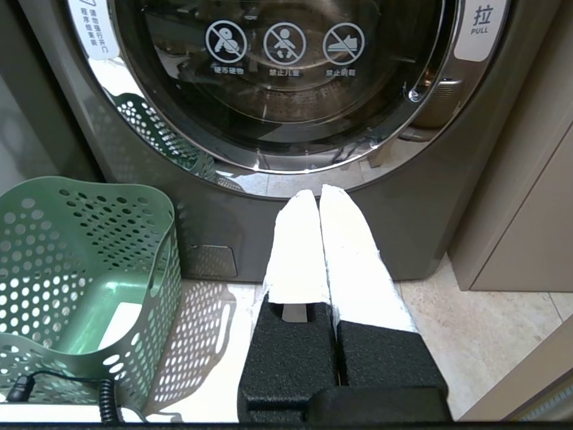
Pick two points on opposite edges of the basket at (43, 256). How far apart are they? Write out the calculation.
Real size ≈ 32.6 cm
Edge pixels: (26, 373), (56, 177)
Apparent size = √((56 - 26)² + (373 - 177)²) = 198 px
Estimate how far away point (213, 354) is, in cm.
77.8
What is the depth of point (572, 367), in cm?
43.3
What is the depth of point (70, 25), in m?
0.475
